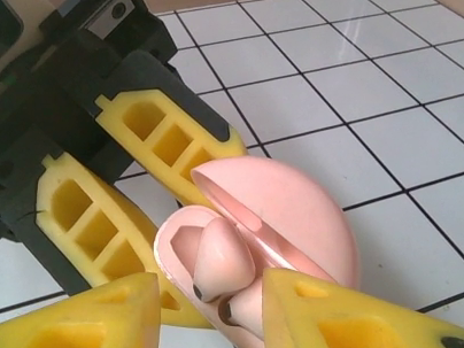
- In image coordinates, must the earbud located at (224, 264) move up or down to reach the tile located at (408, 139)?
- Up
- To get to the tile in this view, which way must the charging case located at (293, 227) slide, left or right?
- Right
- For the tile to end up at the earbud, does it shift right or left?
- Left
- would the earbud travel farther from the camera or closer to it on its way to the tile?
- Farther
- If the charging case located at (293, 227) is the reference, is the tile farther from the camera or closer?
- Farther
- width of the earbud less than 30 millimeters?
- Yep
